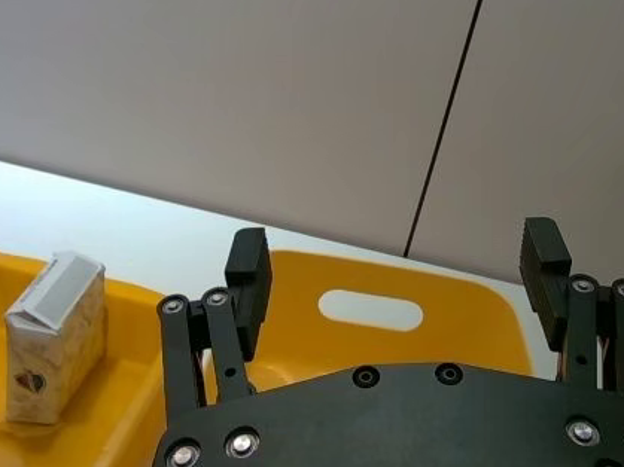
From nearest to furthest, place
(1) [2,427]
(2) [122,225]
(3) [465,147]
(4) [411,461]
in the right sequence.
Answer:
(4) [411,461] < (1) [2,427] < (3) [465,147] < (2) [122,225]

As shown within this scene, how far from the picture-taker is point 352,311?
56.3 centimetres

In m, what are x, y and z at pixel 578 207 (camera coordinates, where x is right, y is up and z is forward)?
(0.259, 0.025, 0.546)

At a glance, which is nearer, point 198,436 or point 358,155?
point 198,436

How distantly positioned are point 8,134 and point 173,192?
19.1cm

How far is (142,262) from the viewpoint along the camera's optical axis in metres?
0.571

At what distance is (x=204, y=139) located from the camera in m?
0.606

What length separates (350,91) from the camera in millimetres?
533

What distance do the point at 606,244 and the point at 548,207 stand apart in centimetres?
7.6

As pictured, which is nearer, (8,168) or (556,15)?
(556,15)

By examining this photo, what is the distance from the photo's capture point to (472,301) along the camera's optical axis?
0.438 m

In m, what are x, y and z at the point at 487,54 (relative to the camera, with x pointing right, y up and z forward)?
(0.149, 0.153, 0.476)

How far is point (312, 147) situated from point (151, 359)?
0.245 metres

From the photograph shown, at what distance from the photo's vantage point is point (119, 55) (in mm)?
569

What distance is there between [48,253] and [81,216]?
58 mm

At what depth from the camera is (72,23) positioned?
0.560 m

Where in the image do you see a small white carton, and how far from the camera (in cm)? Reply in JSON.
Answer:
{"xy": [49, 332], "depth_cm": 36.5}

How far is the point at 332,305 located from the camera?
56.4 centimetres
